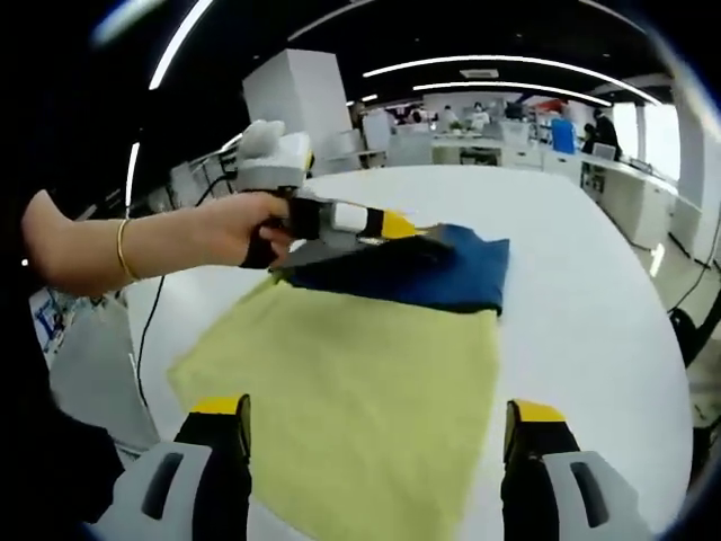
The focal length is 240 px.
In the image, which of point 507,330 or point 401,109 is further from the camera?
point 401,109

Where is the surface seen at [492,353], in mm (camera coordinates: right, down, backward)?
(104, 55, -185)

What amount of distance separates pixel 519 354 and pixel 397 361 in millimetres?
111

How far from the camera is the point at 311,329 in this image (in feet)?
0.84

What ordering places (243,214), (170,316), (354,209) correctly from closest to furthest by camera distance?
(243,214)
(354,209)
(170,316)

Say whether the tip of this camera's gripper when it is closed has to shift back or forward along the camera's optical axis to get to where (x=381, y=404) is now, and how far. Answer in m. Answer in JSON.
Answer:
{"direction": "forward", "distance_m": 0.045}

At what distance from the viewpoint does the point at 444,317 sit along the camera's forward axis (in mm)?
233

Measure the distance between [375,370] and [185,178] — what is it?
21.012 feet

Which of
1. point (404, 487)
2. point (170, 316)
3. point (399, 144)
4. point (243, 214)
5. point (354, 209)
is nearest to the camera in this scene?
point (404, 487)

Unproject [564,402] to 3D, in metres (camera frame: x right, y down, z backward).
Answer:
(0.150, 0.088, -0.127)

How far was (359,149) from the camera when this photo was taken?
2.40 m

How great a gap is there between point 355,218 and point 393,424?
16.7 cm

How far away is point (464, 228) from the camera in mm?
354

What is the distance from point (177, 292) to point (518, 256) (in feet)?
2.33

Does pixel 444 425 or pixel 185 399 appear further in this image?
pixel 185 399

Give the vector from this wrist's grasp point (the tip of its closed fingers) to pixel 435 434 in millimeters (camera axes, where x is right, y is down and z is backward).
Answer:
(33, 46, -16)

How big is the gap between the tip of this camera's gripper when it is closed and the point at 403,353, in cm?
8.3

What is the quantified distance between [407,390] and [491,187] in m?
0.61

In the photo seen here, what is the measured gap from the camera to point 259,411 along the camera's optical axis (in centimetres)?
18.0

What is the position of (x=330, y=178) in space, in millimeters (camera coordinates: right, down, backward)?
(-217, -569, -1109)

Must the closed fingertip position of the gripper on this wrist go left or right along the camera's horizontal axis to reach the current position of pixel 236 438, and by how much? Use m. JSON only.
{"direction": "left", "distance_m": 0.061}

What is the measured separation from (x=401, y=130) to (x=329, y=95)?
4.618 ft

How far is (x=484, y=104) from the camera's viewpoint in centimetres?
420.9

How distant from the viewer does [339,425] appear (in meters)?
0.16

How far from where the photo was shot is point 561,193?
48.5cm

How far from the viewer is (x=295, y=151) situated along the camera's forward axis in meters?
0.17

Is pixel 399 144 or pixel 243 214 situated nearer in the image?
pixel 243 214
